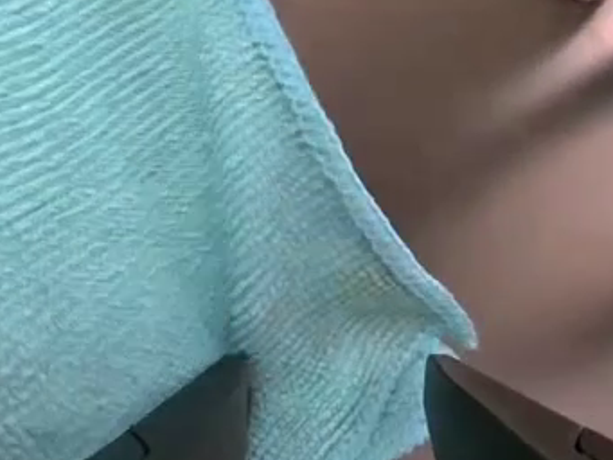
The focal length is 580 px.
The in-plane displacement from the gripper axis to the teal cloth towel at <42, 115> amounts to 5 cm left and 5 cm up.
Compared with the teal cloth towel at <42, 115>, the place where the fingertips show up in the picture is lower.
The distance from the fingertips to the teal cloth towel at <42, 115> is 7 cm.
